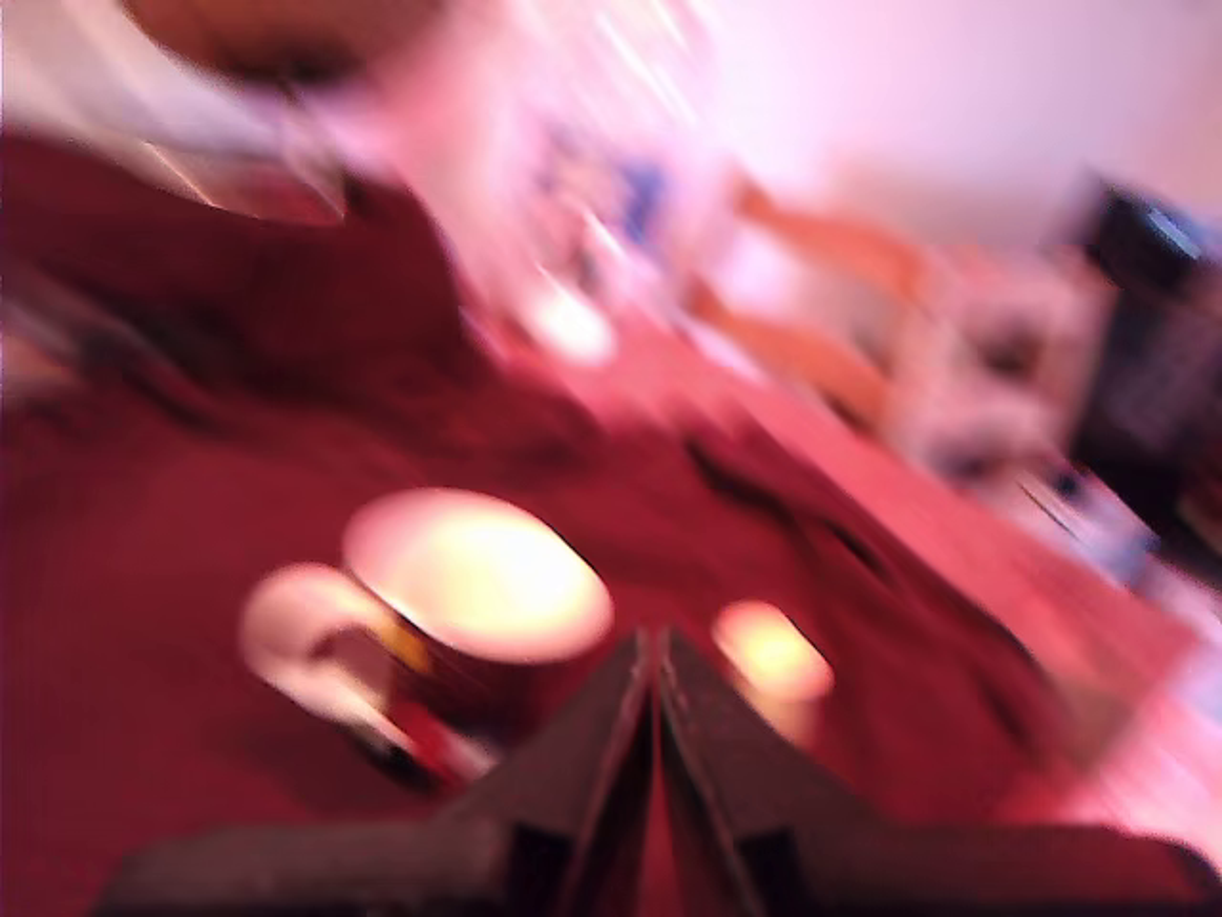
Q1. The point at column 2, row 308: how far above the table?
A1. 3.8 centimetres

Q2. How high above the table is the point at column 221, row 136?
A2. 11.9 centimetres

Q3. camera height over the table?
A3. 25.9 centimetres

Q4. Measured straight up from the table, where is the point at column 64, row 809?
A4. 0.0 centimetres

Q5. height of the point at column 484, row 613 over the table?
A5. 3.3 centimetres

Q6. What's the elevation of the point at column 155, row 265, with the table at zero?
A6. 7.1 centimetres

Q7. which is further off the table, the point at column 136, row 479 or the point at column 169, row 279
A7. the point at column 169, row 279

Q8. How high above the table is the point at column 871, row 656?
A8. 1.7 centimetres

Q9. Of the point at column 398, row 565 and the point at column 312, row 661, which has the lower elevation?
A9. the point at column 312, row 661

